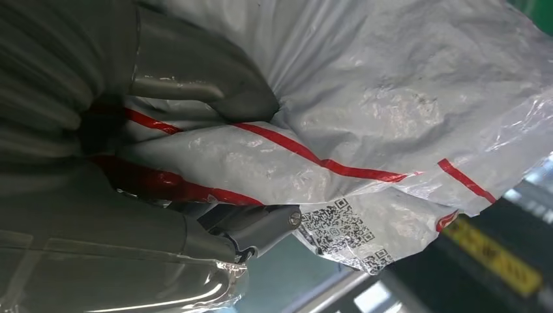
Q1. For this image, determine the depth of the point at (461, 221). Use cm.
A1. Looks like 26.0 centimetres.

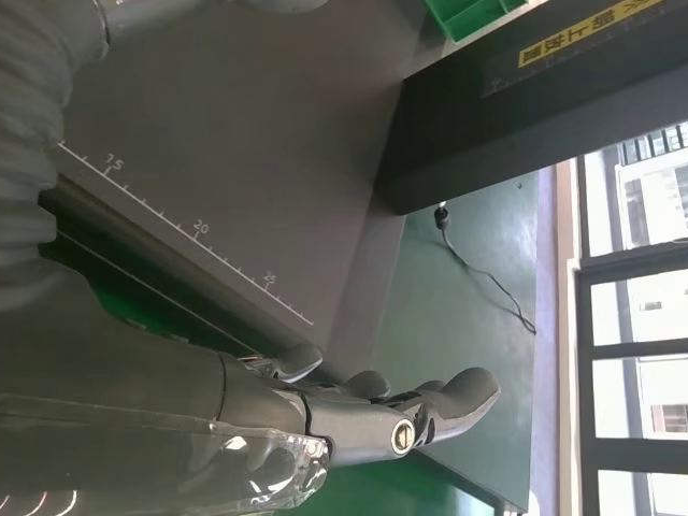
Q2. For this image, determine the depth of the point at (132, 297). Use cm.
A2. Looks like 25.9 centimetres.

